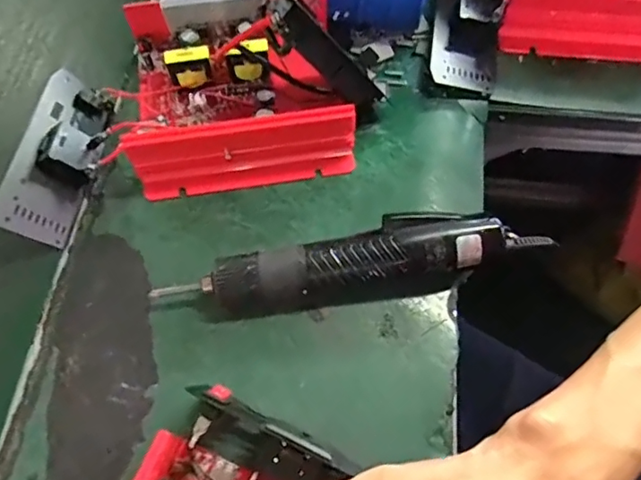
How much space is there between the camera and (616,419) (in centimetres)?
25.8

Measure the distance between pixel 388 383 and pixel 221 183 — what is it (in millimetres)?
195

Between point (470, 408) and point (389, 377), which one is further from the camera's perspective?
point (470, 408)

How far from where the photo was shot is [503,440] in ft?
0.85

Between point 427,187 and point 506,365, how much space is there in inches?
12.04

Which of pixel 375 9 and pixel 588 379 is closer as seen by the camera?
pixel 588 379

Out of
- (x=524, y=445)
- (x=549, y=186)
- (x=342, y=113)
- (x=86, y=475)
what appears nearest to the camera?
(x=524, y=445)

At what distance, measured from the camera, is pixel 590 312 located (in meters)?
1.18

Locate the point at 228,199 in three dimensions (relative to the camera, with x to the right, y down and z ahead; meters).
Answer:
(-0.071, -0.031, 0.409)

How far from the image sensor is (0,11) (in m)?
0.51

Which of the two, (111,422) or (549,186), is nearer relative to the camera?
(111,422)

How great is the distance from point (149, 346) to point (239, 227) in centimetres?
10.6

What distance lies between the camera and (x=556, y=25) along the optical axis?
17.26 inches

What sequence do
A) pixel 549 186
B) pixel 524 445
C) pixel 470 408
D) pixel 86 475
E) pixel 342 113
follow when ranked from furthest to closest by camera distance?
pixel 549 186 → pixel 470 408 → pixel 342 113 → pixel 86 475 → pixel 524 445

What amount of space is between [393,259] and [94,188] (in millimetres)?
242

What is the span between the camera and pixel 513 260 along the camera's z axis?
124.0cm

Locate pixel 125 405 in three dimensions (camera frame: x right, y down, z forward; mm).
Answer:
(-127, 108, 347)

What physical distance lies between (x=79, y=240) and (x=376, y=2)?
1.016 ft

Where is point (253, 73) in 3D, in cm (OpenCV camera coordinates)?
(-5.2, -13.0, 41.6)

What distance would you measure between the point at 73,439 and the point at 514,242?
320 millimetres

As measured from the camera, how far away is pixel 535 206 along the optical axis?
109.3cm

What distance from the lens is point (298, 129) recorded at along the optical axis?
390mm

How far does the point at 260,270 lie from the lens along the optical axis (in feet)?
1.15
